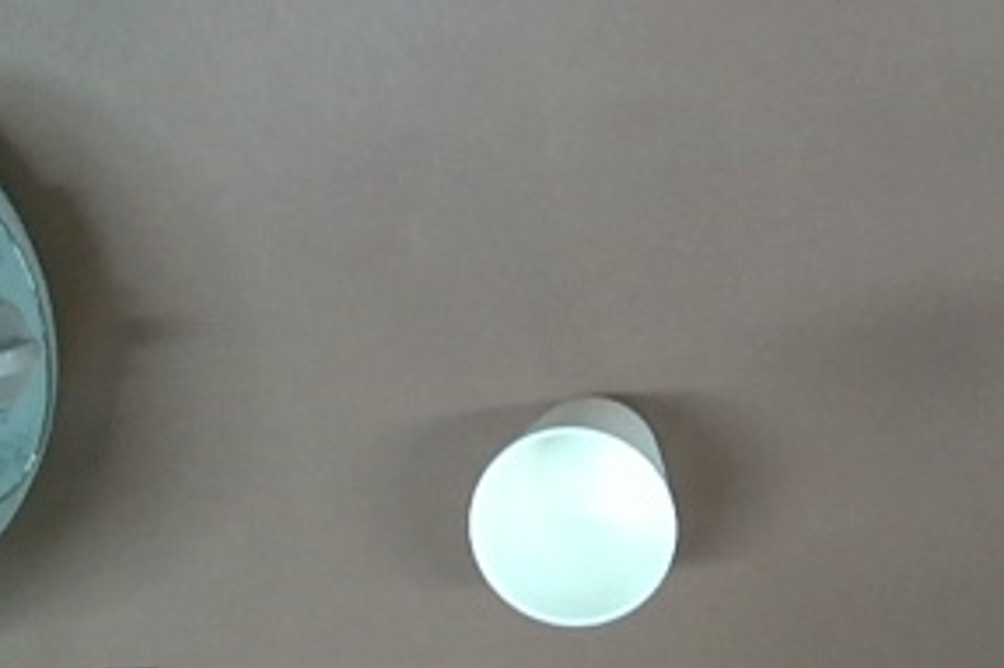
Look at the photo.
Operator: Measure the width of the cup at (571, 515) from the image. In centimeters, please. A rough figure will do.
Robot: roughly 8 centimeters
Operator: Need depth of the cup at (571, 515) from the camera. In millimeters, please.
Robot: roughly 499 millimeters
